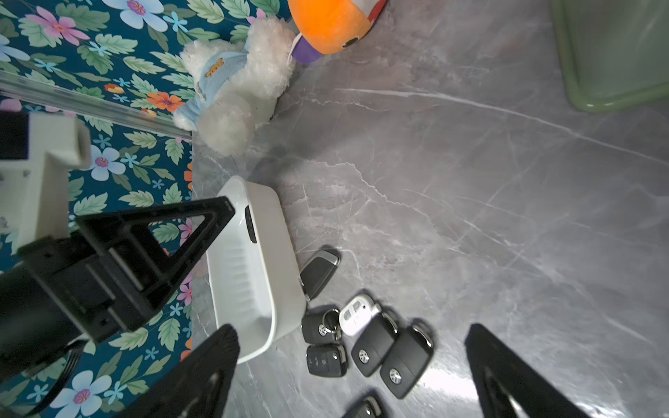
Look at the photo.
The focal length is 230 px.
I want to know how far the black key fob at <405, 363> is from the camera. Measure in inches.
About 8.9 in.
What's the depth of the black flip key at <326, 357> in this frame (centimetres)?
It's about 29.0 cm away.
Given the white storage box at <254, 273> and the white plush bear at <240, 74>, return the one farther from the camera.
The white storage box is further away.
